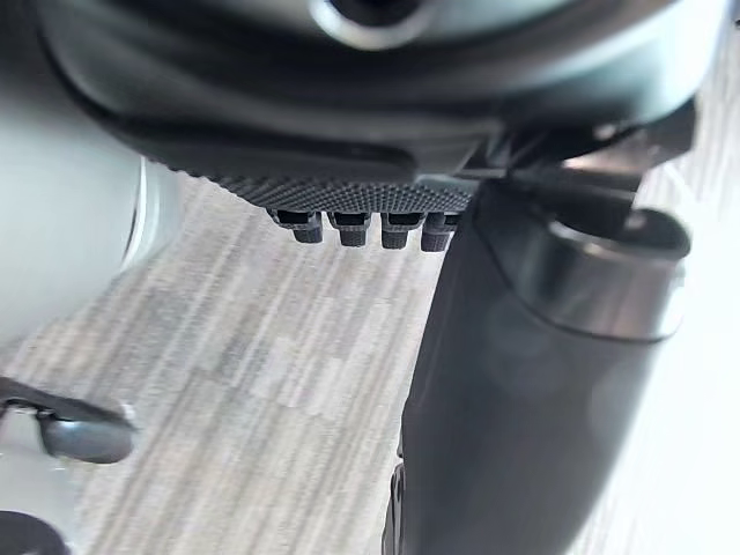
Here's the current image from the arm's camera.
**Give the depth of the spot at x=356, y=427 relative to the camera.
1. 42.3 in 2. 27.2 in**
2.

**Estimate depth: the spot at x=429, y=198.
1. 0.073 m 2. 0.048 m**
1.

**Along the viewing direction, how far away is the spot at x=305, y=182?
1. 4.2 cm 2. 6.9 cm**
2.

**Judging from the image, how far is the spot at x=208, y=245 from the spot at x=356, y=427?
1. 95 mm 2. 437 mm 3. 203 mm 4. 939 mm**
2.

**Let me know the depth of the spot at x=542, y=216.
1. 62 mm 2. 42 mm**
2.

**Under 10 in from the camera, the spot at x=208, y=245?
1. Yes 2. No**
2.

